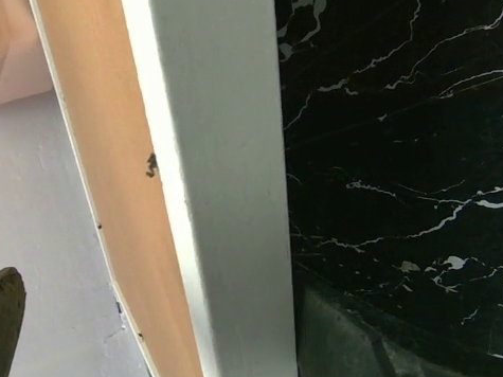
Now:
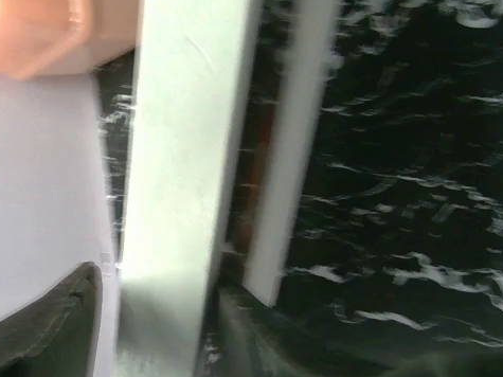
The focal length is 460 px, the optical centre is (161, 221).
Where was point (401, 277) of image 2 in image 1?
out of view
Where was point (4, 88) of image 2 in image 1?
out of view
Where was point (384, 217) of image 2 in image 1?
[453, 281]
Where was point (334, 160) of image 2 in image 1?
[345, 178]
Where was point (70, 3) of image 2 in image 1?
out of view
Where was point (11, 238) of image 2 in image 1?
out of view
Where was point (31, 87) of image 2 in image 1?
out of view
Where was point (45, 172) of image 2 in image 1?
[21, 219]
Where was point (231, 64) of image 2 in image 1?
moved
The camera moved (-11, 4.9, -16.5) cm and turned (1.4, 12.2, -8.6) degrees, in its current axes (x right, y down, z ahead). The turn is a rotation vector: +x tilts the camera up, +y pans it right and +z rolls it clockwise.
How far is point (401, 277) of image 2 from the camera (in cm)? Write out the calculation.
In image 1: out of view, so can't triangulate
Estimated depth ≈ 37.3 cm
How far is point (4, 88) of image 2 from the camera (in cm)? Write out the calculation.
In image 1: out of view, so can't triangulate
Estimated depth ≈ 64.2 cm
